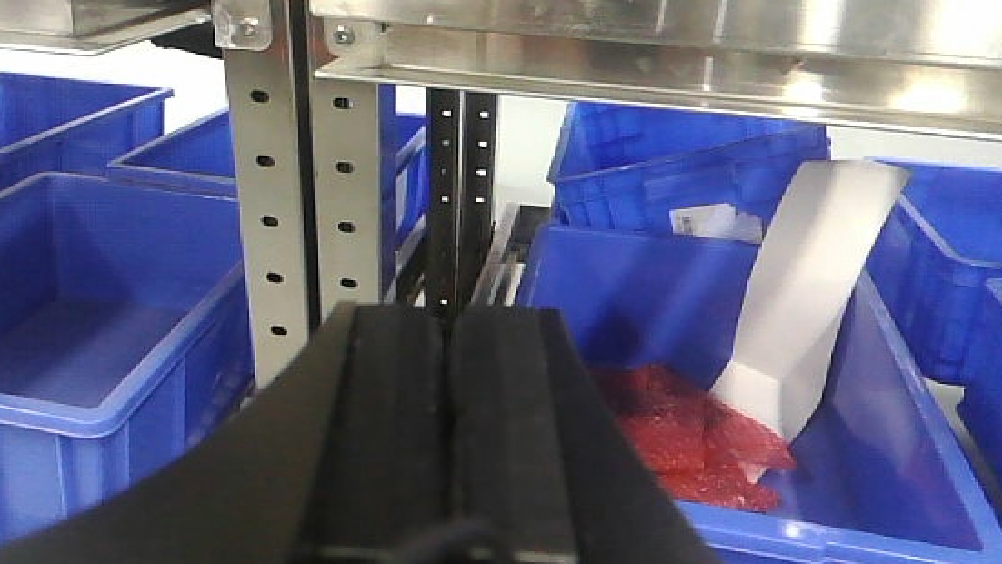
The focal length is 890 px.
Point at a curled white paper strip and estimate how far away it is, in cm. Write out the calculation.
Location: (811, 271)
Edges: (753, 418), (854, 160)
Apparent span = √((854 - 753)² + (418 - 160)²) = 277 px
Real span ≈ 27.7 cm
Distance from the camera = focal length × real span / apparent span = 890 × 27.7 / 277 = 89.0 cm
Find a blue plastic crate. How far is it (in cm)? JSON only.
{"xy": [848, 546], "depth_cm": 58.8}
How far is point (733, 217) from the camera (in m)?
1.074
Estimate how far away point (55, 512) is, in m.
0.708
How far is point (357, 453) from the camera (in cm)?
8.8
